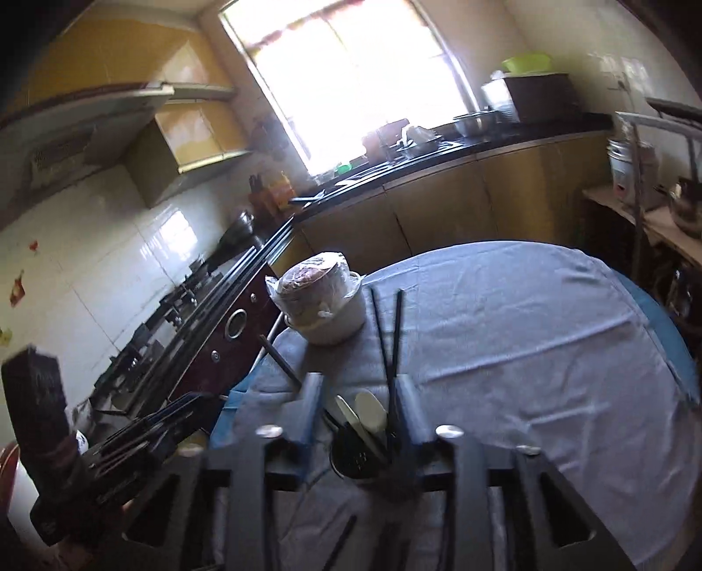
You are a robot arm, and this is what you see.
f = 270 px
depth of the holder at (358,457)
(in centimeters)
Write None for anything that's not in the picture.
24.9 cm
